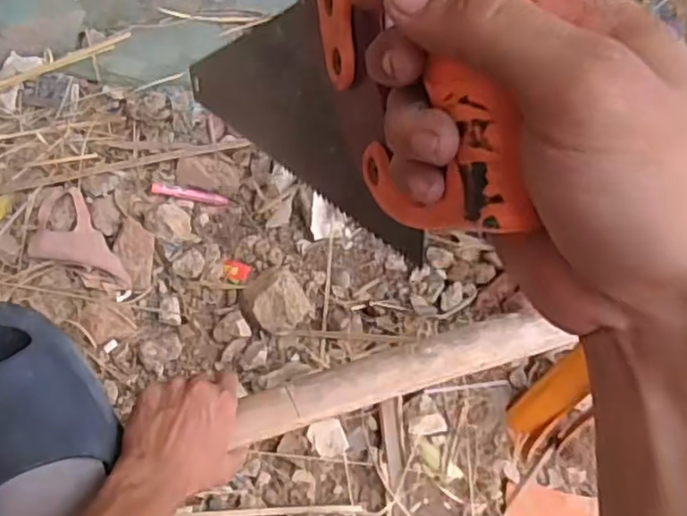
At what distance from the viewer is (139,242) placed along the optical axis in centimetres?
72.4

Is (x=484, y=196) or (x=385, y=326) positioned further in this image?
(x=385, y=326)

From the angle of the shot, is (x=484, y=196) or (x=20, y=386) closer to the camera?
(x=484, y=196)

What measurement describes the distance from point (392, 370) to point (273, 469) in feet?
0.651

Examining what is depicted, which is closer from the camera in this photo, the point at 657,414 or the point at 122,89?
the point at 657,414

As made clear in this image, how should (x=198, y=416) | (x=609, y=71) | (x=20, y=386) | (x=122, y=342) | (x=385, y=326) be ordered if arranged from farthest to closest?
1. (x=385, y=326)
2. (x=122, y=342)
3. (x=198, y=416)
4. (x=20, y=386)
5. (x=609, y=71)

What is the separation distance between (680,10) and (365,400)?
861 mm

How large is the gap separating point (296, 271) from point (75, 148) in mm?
312

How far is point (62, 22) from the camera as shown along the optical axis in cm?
78.3

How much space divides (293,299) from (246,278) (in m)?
0.071

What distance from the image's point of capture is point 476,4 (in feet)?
0.593

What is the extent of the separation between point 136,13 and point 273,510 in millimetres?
668

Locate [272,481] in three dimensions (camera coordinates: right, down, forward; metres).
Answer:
(-0.081, 0.238, 0.689)

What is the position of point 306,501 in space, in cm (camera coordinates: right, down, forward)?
(-4.5, 25.7, 69.4)

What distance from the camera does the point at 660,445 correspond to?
0.218 m

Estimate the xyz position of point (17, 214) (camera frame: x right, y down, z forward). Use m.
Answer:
(-0.389, -0.052, 0.698)

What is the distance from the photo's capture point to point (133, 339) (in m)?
0.694

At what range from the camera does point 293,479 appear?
0.697 meters

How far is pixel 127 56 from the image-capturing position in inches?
31.60

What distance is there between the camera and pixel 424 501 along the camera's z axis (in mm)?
729

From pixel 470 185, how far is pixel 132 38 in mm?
751

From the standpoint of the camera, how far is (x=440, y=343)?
605mm

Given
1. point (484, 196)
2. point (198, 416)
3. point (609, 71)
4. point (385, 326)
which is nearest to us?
point (609, 71)
